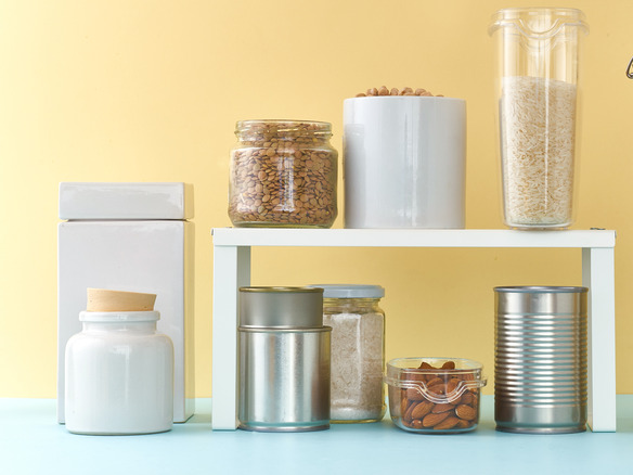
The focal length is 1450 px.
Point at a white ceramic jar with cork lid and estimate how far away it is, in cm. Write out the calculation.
Position in the image: (119, 374)
Edge pixels: (115, 434), (127, 293)
Size in pixels = sqrt((127 - 115)^2 + (434 - 293)^2) = 142 px
True size: about 10.6 cm
Distance from the camera = focal length * true size / size in pixels = 1450 * 10.6 / 142 = 108.2 cm
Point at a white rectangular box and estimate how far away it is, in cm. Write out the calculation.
Position in the image: (132, 272)
Edge pixels: (63, 183), (193, 411)
Size in pixels = sqrt((193 - 63)^2 + (411 - 183)^2) = 262 px
True size: about 20.9 cm
Distance from the camera = focal length * true size / size in pixels = 1450 * 20.9 / 262 = 115.7 cm
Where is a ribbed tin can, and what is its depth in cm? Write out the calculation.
Position in the image: (541, 359)
Edge pixels: (540, 286), (541, 433)
Size in pixels = sqrt((541 - 540)^2 + (433 - 286)^2) = 147 px
True size: about 11.1 cm
Distance from the camera = focal length * true size / size in pixels = 1450 * 11.1 / 147 = 109.5 cm
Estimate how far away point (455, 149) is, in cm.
114.9
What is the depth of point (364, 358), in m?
1.147
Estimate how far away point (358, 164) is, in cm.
114.6
